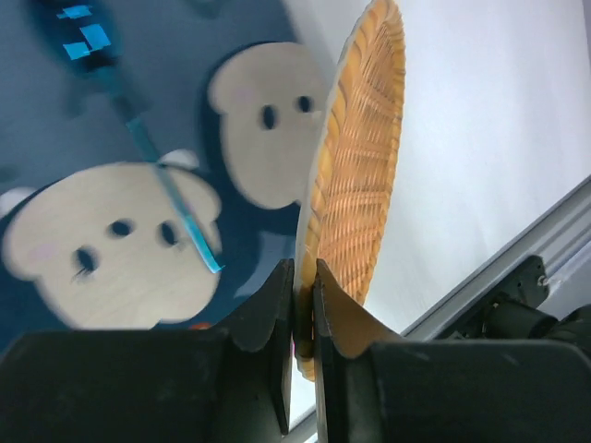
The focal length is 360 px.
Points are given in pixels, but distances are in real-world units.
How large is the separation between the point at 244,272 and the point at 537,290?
0.402m

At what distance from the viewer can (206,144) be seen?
265mm

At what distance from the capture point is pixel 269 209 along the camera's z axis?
0.970ft

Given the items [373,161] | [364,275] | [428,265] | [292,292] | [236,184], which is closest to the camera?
[292,292]

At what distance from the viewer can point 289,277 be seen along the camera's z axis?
0.411 feet

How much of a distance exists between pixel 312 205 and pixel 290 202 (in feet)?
0.635

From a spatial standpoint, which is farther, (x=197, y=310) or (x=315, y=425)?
(x=315, y=425)

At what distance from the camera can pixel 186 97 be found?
0.830 ft

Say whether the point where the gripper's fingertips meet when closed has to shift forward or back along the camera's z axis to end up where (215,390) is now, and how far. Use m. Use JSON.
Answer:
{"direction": "back", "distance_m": 0.108}

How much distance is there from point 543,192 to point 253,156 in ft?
1.266

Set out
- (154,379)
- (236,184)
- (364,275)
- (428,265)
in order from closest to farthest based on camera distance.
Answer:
(154,379) → (364,275) → (236,184) → (428,265)

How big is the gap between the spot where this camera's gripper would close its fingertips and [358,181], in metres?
0.074

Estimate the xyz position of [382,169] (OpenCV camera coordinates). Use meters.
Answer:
(0.050, -0.032, 0.220)

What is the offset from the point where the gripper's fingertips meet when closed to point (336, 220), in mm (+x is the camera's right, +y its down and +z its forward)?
(18, -20, 41)

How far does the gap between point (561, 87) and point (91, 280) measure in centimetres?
53.4

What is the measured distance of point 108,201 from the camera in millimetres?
244

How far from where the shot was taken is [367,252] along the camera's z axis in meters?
0.233

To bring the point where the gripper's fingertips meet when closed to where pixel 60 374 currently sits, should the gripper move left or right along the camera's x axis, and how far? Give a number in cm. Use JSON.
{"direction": "left", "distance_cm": 2.3}

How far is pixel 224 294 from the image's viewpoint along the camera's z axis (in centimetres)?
29.3

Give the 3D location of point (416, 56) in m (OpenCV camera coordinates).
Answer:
(0.107, -0.153, 0.331)

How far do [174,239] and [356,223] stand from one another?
140 mm

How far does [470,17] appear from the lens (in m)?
0.350

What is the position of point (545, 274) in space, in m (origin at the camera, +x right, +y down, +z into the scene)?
(0.324, 0.069, 0.472)

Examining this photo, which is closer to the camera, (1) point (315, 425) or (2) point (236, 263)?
(2) point (236, 263)

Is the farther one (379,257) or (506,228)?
(506,228)

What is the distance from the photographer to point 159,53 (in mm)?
240

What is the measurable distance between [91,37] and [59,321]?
0.613 feet
